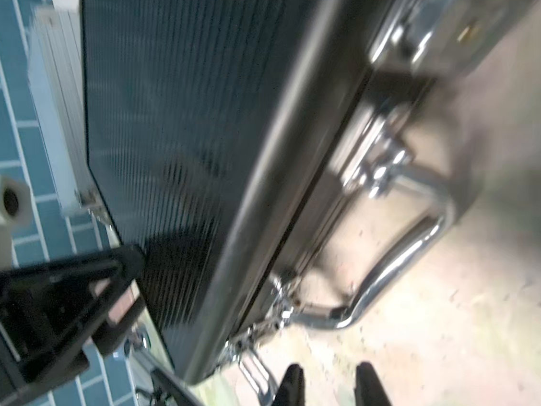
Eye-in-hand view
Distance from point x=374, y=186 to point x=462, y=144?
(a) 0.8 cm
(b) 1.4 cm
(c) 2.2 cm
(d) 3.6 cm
d
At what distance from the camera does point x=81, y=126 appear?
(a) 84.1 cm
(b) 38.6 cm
b
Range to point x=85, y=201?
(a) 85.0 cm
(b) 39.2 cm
b
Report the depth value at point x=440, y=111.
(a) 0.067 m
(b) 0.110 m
b
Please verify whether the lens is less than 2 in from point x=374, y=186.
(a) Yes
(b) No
b
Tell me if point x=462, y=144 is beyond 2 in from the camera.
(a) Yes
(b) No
a
